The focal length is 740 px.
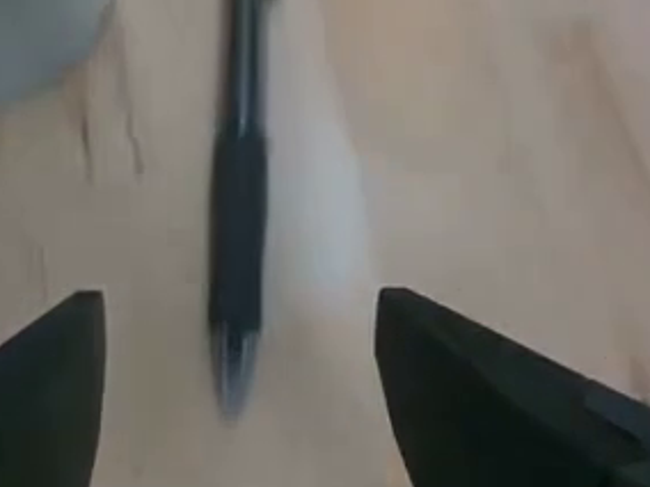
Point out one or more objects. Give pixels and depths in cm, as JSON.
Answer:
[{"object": "black pen", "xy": [241, 115], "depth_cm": 15.7}]

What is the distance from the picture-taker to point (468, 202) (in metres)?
0.164

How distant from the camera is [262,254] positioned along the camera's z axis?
15.5 centimetres

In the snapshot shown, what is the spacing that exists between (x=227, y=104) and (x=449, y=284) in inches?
2.33

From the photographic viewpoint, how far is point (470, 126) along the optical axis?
0.165 meters

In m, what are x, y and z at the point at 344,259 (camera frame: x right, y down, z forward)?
(0.003, 0.003, 0.159)

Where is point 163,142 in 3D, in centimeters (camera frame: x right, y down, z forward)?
(-3.4, -2.2, 15.6)

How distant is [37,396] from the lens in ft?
0.228

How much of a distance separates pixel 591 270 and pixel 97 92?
0.109 m

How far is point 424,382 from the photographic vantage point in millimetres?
95

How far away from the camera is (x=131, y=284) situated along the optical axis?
152 mm

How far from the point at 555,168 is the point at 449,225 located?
0.025m

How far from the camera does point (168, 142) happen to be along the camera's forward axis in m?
0.156

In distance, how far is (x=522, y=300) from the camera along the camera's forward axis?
0.163m

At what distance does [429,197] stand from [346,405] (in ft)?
0.151
